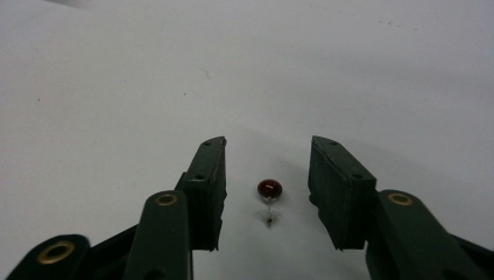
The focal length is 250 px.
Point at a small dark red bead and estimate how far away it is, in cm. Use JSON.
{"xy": [269, 189], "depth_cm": 11.9}
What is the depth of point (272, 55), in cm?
16.1
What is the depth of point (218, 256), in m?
0.12
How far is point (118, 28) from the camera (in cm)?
19.7
